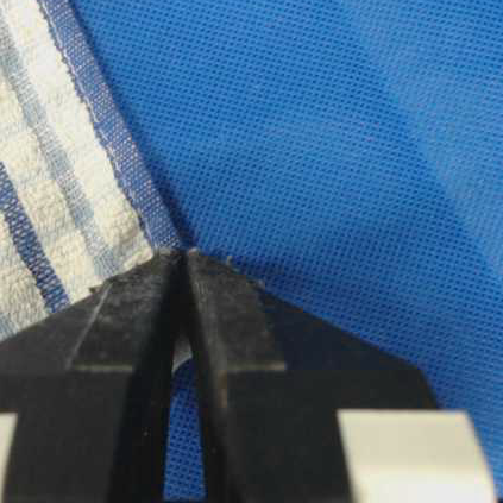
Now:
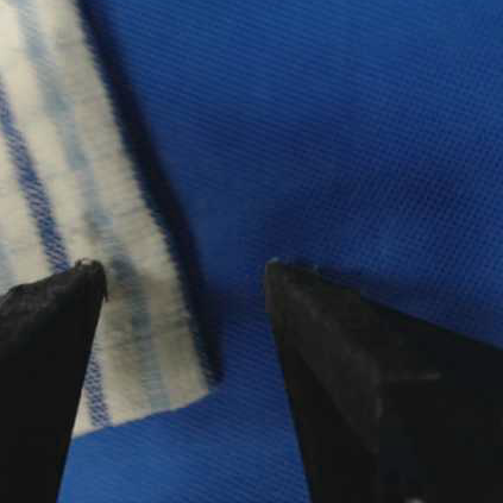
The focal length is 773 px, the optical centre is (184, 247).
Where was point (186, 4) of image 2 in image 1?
out of view
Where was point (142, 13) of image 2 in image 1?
out of view
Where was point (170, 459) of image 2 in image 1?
out of view
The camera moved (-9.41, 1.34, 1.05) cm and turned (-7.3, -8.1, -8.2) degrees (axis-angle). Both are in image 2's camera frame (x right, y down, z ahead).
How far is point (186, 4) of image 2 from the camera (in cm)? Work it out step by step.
Match in image 1: out of view, so can't triangulate
Depth by eye ≈ 16.5 cm
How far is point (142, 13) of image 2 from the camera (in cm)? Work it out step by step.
Match in image 1: out of view, so can't triangulate
Depth by eye ≈ 16.7 cm
